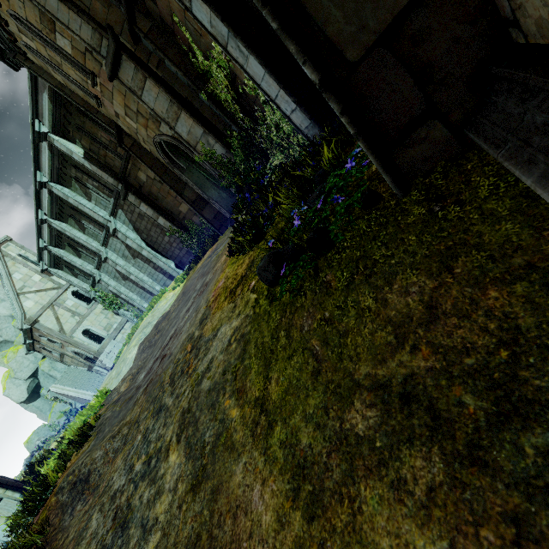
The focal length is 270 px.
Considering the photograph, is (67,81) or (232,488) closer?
(232,488)

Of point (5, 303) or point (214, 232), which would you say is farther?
point (5, 303)

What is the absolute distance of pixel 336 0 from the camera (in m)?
1.36

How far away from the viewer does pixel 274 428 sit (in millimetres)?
1713

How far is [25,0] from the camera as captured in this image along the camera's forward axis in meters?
7.56

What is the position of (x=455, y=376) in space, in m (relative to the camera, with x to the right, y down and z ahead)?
(0.75, 0.42, 1.14)

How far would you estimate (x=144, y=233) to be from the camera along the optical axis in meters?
17.5

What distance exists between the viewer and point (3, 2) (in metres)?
7.79

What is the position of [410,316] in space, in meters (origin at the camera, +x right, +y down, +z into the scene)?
(0.71, 0.22, 1.43)

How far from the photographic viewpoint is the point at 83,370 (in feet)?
91.8

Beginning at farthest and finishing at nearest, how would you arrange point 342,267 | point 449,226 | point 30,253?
point 30,253
point 342,267
point 449,226

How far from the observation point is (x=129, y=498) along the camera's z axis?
2850 mm

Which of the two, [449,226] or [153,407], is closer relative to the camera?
[449,226]

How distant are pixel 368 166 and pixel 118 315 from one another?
94.2ft

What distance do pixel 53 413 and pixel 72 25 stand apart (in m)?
40.8

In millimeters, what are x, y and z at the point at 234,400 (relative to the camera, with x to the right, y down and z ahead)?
(-322, 1015, 2217)

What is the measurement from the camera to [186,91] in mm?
8008

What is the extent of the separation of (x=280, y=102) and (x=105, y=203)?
15.6 metres

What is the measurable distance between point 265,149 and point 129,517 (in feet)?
27.0

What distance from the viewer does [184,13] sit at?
5.97 meters

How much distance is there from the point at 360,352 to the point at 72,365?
35.9m

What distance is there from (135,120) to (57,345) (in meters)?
23.9

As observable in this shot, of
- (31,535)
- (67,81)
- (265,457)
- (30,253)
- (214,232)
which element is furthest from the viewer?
(30,253)
